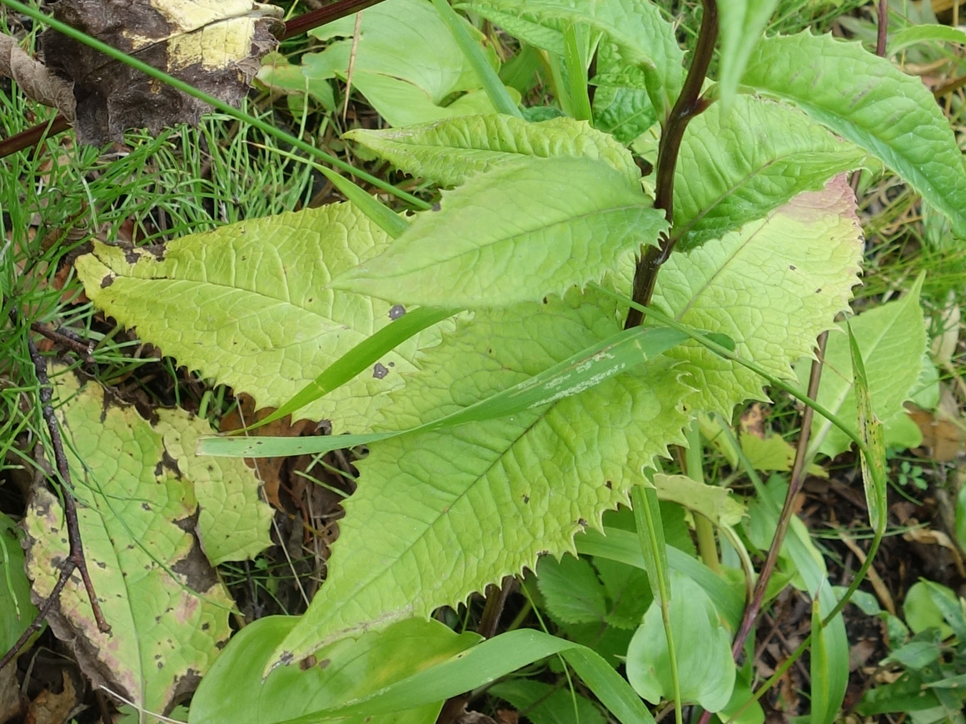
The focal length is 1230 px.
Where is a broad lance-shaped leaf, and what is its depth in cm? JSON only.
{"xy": [493, 404], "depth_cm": 42.2}
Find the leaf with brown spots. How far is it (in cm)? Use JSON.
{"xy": [129, 554], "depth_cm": 52.9}
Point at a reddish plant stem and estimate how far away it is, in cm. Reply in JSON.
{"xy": [669, 153], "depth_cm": 39.9}
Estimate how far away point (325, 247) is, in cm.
51.2
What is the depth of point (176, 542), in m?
0.537
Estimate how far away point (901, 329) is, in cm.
64.3
